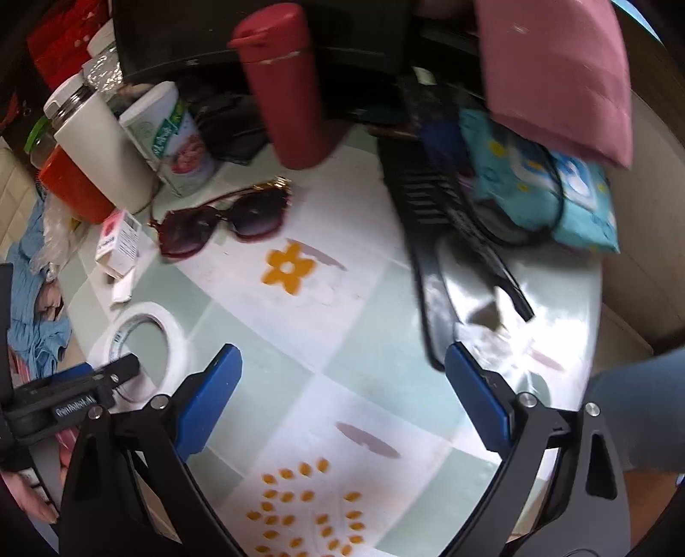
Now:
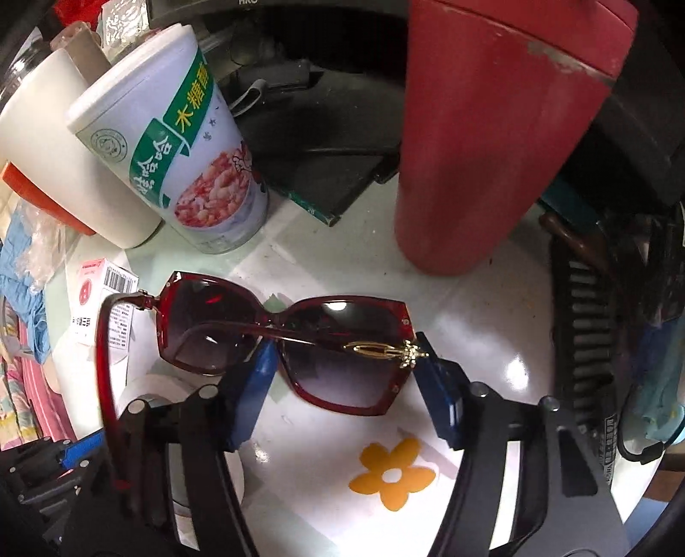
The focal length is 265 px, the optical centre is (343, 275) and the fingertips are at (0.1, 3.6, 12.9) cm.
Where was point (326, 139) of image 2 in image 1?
[243, 129]
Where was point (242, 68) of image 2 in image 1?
[192, 104]
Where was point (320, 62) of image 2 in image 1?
[238, 91]
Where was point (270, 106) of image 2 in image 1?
[213, 122]
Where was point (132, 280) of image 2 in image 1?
[138, 224]
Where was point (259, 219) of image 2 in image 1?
[211, 172]
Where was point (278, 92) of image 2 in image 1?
[216, 113]
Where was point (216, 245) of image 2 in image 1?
[188, 188]
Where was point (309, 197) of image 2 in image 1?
[236, 155]
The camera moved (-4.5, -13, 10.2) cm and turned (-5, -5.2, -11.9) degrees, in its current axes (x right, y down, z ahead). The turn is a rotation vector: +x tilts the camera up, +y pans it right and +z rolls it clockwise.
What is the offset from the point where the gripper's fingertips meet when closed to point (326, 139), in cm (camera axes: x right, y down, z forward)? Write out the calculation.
Match in image 1: (243, 129)
Lens distortion: too large to triangulate
Depth ≈ 16.1 cm
Right of the camera ≈ -1.1 cm
Down from the camera ≈ -9.2 cm
Offset = (right, down, depth) - fingertips = (-1.1, -9.2, 16.1) - (0.1, 3.6, 12.9) = (-1.2, -12.8, 3.2) cm
Between the fingers? no
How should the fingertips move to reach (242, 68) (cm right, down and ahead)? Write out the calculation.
Match in image 1: (192, 104)
Lens distortion: too large to triangulate
Depth ≈ 18.6 cm
Right of the camera ≈ -9.9 cm
Down from the camera ≈ -20.3 cm
Offset = (right, down, depth) - fingertips = (-9.9, -20.3, 18.6) - (0.1, 3.6, 12.9) = (-10.0, -23.9, 5.7) cm
Between the fingers? no
